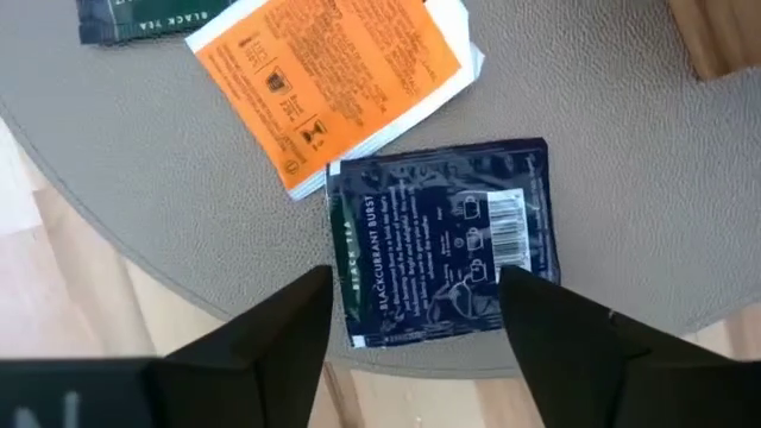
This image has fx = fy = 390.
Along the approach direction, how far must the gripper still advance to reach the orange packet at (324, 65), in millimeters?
38 mm
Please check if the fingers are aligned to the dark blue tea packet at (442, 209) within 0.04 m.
yes
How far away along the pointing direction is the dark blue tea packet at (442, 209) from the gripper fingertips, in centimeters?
1.8 cm
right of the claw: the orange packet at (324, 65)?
no
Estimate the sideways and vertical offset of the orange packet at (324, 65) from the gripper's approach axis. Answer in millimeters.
30 mm left, 59 mm up
